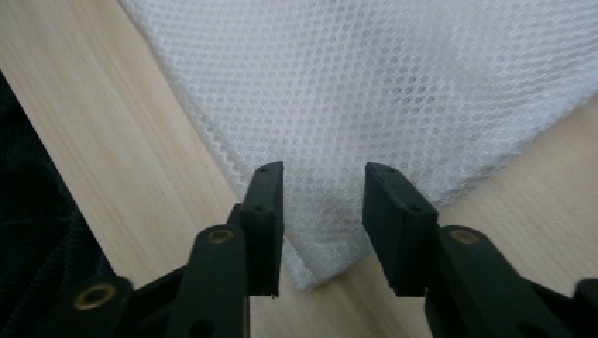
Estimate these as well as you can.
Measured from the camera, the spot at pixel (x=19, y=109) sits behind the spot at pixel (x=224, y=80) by 2.1 centimeters.
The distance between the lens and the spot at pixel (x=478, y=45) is 11.8 centimeters.
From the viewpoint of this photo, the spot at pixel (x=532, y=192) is 11.2 centimeters away.
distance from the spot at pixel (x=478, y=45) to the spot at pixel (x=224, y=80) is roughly 10.3 centimeters
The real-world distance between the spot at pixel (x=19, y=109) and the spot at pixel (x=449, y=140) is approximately 19.9 centimeters.
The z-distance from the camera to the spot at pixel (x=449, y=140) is 9.8 centimeters.
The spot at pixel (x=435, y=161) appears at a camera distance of 9.8 centimeters.
